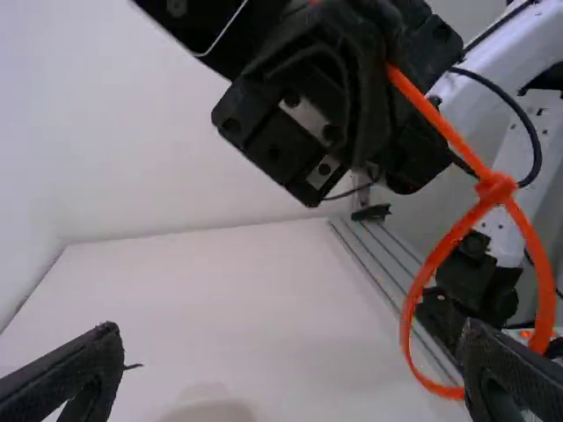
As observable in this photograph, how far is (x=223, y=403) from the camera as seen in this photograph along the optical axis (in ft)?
1.35

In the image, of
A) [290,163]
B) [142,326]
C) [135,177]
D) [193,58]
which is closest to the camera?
[290,163]

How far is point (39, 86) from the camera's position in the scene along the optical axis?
722 millimetres

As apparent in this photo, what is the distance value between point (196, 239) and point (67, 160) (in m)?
0.35

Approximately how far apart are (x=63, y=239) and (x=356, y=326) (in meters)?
0.75

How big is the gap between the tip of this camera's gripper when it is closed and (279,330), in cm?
50.5

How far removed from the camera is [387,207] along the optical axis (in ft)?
2.95

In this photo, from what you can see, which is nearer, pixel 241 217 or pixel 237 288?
pixel 237 288

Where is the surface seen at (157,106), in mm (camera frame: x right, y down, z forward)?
(-304, -249, 790)

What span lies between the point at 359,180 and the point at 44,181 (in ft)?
2.56

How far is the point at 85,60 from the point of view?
722 mm

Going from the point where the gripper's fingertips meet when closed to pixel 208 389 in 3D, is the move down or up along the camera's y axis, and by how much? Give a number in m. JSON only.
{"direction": "down", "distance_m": 0.196}

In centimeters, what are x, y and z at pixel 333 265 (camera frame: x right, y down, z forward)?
(9.8, 11.3, 75.4)

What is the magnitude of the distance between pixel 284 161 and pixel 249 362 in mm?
433

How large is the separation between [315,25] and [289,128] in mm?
64

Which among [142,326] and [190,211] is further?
[190,211]

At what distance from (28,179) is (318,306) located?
691 millimetres

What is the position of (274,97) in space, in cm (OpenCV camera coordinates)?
(-0.6, -5.0, 14.6)

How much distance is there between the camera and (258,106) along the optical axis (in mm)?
148

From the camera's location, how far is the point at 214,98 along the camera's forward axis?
0.81m

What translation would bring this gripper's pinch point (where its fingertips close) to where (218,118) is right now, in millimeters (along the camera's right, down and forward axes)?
(-31, -76, 55)

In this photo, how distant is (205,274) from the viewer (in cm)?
73.0

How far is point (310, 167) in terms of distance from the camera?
16.5 cm

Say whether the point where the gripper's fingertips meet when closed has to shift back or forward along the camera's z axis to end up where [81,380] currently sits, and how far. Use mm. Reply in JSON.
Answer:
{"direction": "back", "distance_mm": 19}

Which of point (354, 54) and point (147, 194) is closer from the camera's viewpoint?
point (354, 54)

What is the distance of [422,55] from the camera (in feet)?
0.48

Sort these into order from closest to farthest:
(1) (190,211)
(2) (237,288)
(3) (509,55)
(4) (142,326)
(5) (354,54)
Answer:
1. (5) (354,54)
2. (3) (509,55)
3. (4) (142,326)
4. (2) (237,288)
5. (1) (190,211)
